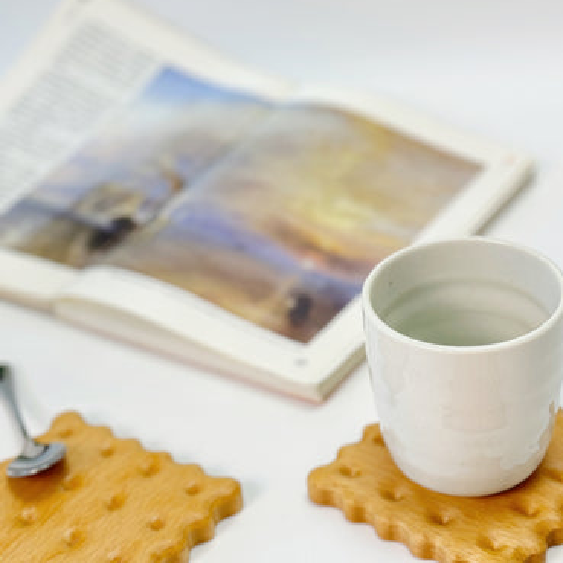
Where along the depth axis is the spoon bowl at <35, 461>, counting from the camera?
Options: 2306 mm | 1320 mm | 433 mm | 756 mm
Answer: 756 mm
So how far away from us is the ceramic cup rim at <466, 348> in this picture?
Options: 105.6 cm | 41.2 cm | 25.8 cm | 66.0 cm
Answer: 66.0 cm
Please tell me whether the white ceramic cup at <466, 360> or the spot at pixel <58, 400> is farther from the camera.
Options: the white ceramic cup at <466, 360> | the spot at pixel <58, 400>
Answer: the spot at pixel <58, 400>
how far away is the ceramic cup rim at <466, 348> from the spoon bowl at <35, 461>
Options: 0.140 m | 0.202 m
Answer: 0.202 m
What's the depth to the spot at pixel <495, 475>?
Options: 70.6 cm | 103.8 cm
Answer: 70.6 cm
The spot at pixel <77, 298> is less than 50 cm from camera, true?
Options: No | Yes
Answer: No
